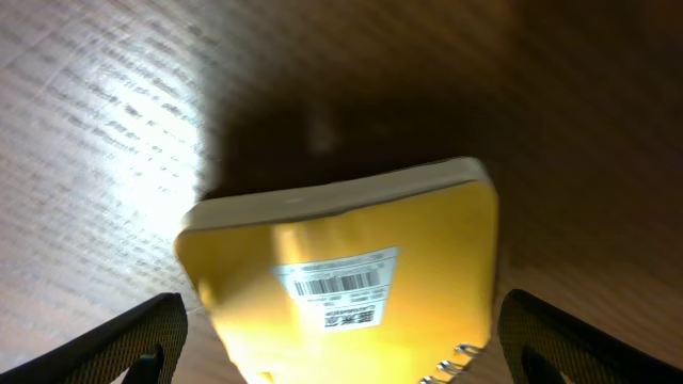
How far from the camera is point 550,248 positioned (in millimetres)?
106

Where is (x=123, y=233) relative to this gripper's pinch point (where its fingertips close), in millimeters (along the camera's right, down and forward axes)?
(-60, -23, 1)

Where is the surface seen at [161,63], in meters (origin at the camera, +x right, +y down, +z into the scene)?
(-0.039, -0.028, 0.075)

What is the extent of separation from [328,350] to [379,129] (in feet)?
0.205

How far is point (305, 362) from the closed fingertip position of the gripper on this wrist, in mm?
18

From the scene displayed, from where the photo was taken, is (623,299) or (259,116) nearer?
(259,116)

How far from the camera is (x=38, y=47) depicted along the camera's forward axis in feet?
0.239

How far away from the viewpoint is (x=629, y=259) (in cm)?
11.0

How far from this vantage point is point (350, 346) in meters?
0.097

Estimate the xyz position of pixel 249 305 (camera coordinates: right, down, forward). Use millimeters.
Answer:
(-23, 29, 88)

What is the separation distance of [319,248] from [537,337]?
0.169 ft

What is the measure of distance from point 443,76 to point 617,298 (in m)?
0.104

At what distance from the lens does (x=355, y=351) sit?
98 millimetres

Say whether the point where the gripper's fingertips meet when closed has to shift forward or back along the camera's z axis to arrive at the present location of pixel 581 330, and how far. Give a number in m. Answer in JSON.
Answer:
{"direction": "back", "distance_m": 0.027}

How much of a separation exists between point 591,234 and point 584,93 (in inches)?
1.80

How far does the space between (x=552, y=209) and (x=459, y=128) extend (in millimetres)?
40

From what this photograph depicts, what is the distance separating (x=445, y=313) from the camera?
9.3 centimetres

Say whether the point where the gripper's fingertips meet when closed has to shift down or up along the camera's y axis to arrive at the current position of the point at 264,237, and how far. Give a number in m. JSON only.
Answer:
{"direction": "up", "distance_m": 0.024}

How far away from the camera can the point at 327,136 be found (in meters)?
0.085

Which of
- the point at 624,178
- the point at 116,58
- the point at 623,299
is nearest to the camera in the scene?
the point at 116,58

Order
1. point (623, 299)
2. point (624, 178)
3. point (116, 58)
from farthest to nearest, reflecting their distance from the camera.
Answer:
point (623, 299) > point (624, 178) > point (116, 58)

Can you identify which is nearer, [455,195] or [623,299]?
[455,195]

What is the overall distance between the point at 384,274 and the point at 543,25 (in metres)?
0.066

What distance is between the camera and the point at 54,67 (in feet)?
0.245

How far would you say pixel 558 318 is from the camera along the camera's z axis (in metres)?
0.073

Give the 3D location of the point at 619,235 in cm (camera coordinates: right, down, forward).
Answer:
(8.6, 1.4, 10.4)
